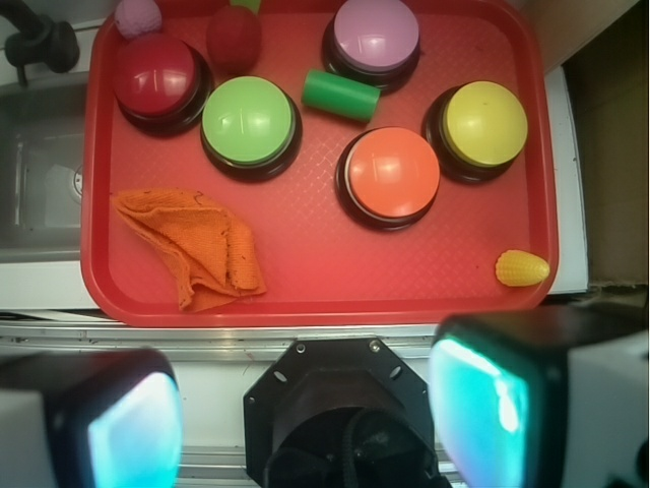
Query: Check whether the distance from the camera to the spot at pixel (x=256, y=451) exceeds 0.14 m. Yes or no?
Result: Yes.
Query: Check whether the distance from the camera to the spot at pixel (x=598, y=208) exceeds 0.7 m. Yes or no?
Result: No.
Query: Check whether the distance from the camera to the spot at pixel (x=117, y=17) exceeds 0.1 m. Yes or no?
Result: Yes.
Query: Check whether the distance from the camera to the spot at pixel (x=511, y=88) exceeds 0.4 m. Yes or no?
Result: No.
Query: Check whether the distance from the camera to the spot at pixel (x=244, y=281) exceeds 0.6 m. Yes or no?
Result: No.
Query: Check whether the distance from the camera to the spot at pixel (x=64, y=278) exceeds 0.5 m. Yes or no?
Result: No.
